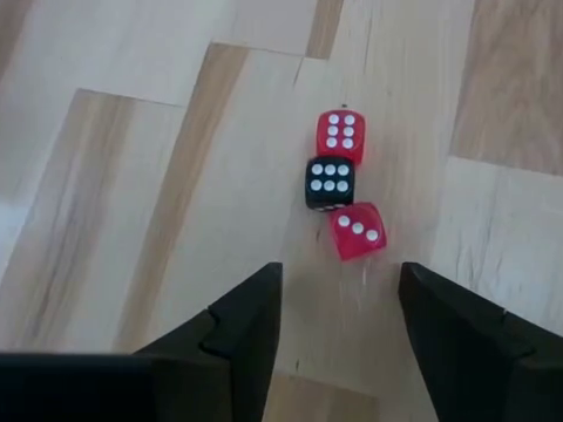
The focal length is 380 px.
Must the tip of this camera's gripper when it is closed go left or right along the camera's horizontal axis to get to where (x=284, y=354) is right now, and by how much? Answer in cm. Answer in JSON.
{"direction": "left", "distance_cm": 1.8}

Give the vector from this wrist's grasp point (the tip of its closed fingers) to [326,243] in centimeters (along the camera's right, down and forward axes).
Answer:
(-0.5, -1.0, 0.8)

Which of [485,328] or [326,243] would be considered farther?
[326,243]

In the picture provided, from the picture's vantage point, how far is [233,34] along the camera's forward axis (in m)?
0.138

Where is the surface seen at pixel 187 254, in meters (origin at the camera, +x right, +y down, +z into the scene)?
(-0.029, 0.014, 0.122)

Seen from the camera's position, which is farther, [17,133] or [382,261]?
[17,133]

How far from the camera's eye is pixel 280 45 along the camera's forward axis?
13.4 cm

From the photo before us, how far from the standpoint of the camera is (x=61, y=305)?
126 millimetres

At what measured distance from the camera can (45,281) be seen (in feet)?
0.421

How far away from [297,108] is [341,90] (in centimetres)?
1.6

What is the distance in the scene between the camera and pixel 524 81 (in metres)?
0.116

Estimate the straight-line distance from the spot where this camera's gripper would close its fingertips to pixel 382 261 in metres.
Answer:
0.013

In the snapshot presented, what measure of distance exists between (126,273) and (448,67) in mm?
123

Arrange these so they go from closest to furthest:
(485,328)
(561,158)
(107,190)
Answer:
(485,328) → (561,158) → (107,190)

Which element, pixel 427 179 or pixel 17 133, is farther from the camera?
pixel 17 133

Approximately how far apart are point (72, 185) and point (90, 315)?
0.145 ft

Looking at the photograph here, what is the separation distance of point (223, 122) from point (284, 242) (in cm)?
4.6

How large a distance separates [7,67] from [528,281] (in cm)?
19.3

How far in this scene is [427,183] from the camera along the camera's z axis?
0.374ft

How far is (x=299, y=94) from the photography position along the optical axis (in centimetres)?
12.8

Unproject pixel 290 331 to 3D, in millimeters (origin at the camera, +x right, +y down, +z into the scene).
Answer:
(3, 35, 112)

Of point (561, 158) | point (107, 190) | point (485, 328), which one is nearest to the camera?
point (485, 328)

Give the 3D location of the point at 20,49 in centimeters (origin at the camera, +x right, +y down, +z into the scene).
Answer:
(-9.8, -6.1, 15.2)

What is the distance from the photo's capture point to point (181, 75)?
0.138 m

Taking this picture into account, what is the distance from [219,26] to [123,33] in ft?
0.120

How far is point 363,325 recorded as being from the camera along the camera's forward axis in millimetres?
109

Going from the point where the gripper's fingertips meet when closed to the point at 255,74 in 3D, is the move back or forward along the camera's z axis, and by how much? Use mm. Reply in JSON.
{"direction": "forward", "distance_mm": 25}
